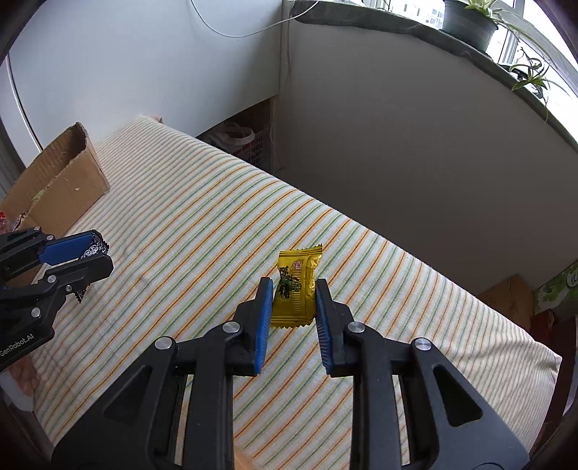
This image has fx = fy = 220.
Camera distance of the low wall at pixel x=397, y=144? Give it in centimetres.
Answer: 47 cm
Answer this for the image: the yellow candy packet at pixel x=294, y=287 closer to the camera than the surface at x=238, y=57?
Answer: yes
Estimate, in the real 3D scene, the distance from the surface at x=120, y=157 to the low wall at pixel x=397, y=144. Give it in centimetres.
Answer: 56 cm
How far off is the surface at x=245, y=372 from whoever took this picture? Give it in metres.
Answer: 0.06 m
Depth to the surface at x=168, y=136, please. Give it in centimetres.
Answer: 24 cm
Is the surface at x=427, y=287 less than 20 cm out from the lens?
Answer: yes
